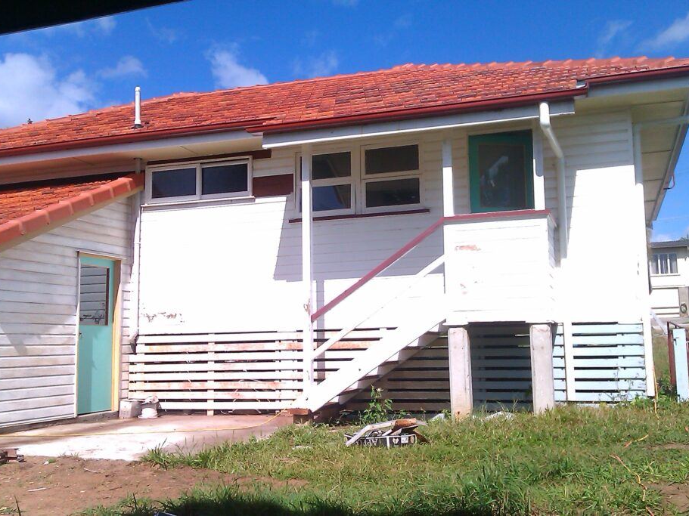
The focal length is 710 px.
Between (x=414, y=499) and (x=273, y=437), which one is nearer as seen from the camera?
(x=414, y=499)

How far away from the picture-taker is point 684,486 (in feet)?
16.4

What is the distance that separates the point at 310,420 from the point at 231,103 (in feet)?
18.8

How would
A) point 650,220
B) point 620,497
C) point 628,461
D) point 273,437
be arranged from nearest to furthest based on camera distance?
point 620,497 < point 628,461 < point 273,437 < point 650,220

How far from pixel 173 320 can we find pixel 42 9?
793 centimetres

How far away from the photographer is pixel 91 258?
10143 millimetres

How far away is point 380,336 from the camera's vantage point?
9581 mm

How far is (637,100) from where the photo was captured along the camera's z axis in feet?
28.6

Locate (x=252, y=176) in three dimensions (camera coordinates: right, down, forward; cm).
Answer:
(-136, -120, 1041)

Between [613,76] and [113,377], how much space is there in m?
7.96

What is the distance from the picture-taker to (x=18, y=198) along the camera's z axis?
1018 centimetres

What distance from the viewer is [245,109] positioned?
1111 centimetres

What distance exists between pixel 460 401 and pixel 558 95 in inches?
147

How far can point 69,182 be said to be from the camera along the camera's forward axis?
10.9 m

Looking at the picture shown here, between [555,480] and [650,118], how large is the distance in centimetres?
594

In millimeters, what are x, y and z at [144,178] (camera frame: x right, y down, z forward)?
(-3065, -1219, 10871)

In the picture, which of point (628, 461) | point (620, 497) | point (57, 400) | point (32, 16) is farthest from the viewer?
point (57, 400)

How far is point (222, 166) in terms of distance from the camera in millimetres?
10678

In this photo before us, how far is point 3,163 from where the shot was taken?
10676mm

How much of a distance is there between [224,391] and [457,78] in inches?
222

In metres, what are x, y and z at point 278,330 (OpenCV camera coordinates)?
(-0.94, 1.03, 10.05)

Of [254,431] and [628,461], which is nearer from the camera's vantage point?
[628,461]
